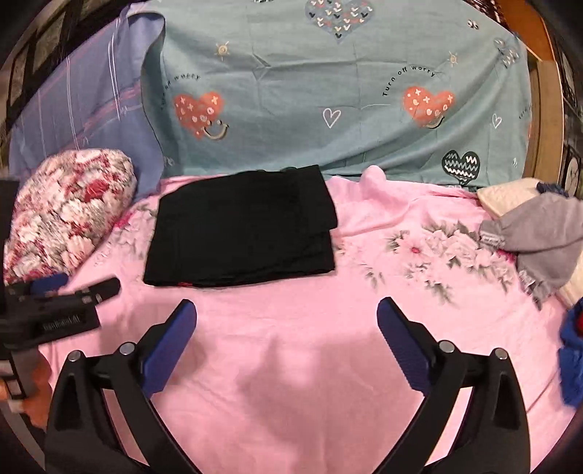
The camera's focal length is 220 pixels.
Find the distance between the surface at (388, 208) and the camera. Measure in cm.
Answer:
39
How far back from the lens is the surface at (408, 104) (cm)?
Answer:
42
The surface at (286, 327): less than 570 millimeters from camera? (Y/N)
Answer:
Y
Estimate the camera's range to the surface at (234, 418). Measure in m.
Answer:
0.16
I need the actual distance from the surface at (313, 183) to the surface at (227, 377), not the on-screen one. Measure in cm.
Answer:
27
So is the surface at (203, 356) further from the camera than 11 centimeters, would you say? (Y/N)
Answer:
Y
